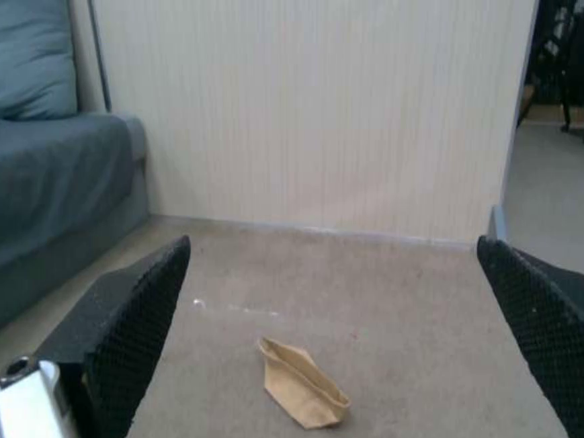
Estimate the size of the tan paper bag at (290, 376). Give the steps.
True size ≈ 21.0 cm
Edge pixels: (259, 341), (333, 424)
Apparent size = √((333 − 259)² + (424 − 341)²) = 111 px
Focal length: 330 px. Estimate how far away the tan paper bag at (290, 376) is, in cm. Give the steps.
Depth = focal length × true size / apparent size = 330 × 21.0 / 111 = 62.4 cm
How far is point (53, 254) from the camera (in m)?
0.85
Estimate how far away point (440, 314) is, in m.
0.78
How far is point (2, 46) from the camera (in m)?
0.94
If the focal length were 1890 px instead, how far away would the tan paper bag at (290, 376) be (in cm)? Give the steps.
Depth = focal length × true size / apparent size = 1890 × 21.0 / 111 = 357.6 cm
